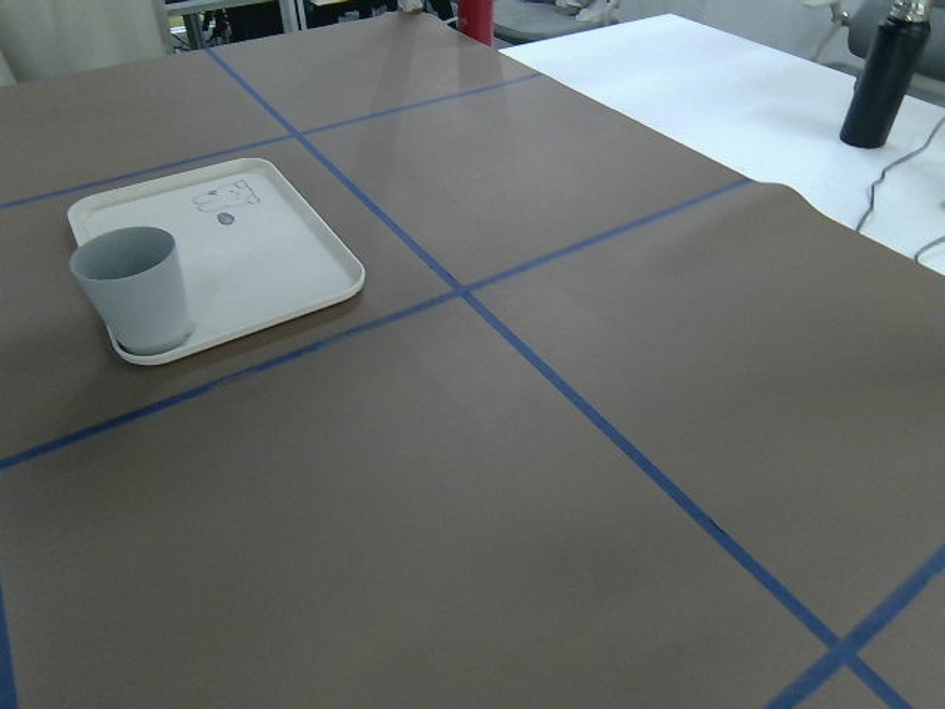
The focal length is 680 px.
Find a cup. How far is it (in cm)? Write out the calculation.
Pixel: (112, 265)
Edges: (116, 231), (147, 353)
Apparent span = √((147 − 116)² + (353 − 231)²) = 126 px
Actual span ≈ 10.0 cm
Distance = focal length × actual span ÷ apparent span = 680 × 10.0 ÷ 126 = 54.0 cm
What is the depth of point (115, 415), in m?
0.515
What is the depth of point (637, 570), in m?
0.418
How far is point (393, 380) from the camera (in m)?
0.544
